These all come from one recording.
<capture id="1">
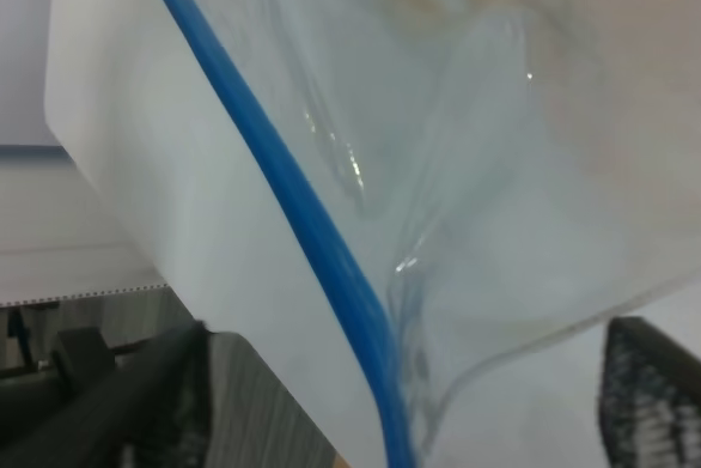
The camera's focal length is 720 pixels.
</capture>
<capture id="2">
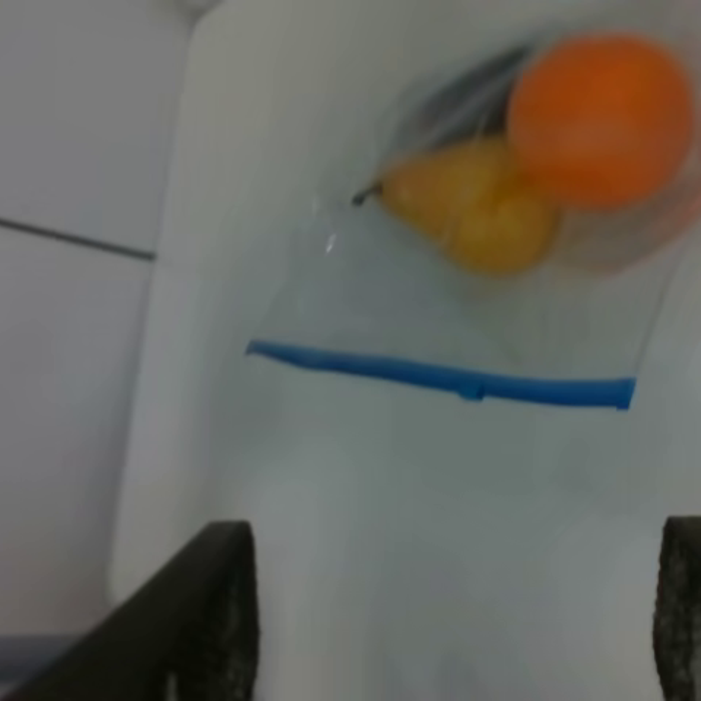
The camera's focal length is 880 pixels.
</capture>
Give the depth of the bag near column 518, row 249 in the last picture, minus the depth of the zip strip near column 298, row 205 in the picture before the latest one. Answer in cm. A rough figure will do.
9 centimeters.
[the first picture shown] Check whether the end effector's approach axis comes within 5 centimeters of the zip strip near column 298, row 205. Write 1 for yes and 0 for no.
0
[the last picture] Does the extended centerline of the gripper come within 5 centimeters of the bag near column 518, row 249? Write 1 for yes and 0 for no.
0
